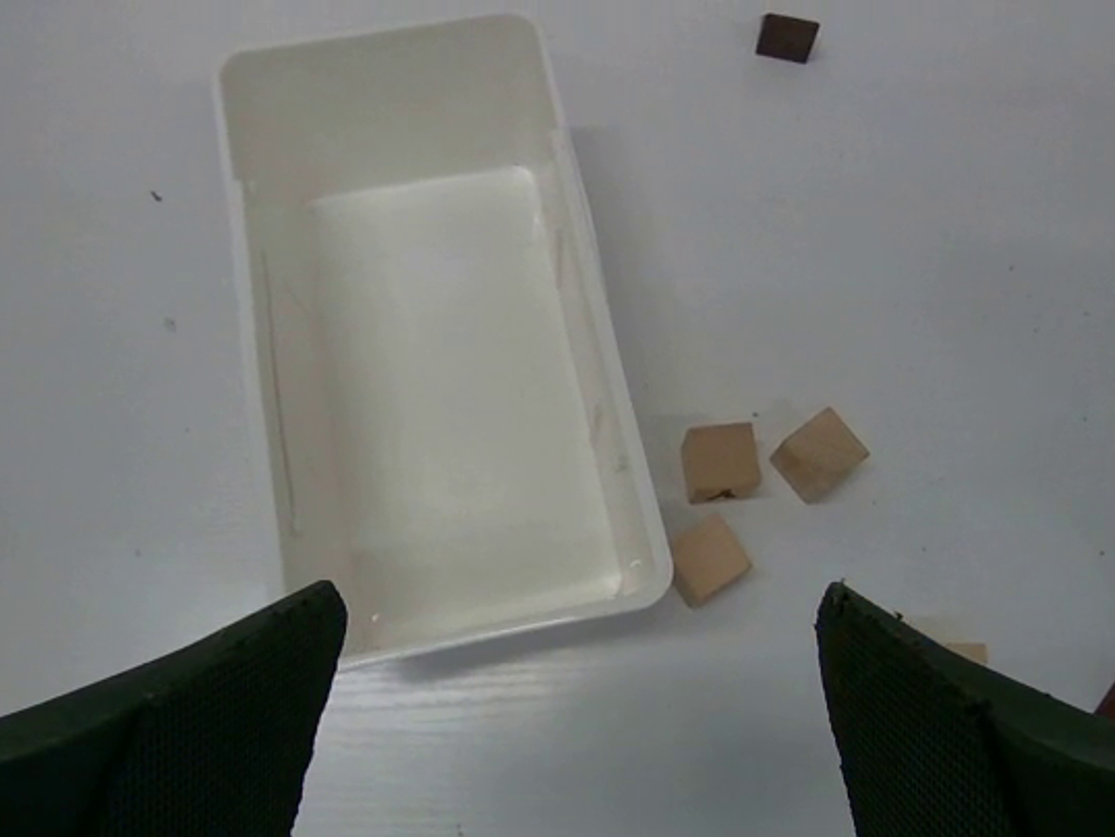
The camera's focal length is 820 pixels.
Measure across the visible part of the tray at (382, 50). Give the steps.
Actual size: about 13.9 cm
Edge pixels: (249, 370), (606, 298)
Apparent size = sqrt((606 - 249)^2 + (370 - 298)^2) = 364 px
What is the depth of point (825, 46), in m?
0.463
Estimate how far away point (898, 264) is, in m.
0.432
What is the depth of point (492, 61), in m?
0.369
